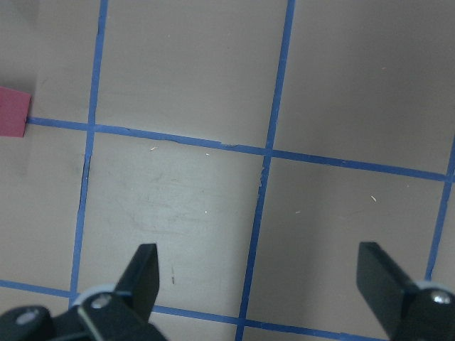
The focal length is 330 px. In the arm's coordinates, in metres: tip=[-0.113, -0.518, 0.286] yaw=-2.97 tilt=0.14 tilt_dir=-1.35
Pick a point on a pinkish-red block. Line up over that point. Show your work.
Pinkish-red block: at (15, 102)
Where the gripper would land: (248, 185)
Error right in the image ≈ -0.293 m
Error up in the image ≈ 0.111 m
Image right, in the arm's axes = (cos(yaw), sin(yaw)) = (cos(-2.97), sin(-2.97)) = (-0.985, -0.171)
Image up, in the arm's axes = (-sin(yaw), cos(yaw)) = (0.171, -0.985)
Move = error right × image right + error up × image up = -0.293 × (-0.985, -0.171) + 0.111 × (0.171, -0.985) = (0.308, -0.059) m
New position = tip + move = (-0.113, -0.518) + (0.308, -0.059) = (0.195, -0.577) m
Length of the move = √(0.308² + (-0.059)²) = 0.314 m
Lined up to begin with (within 0.02 m)? 0.314 ≥ 0.02, so no
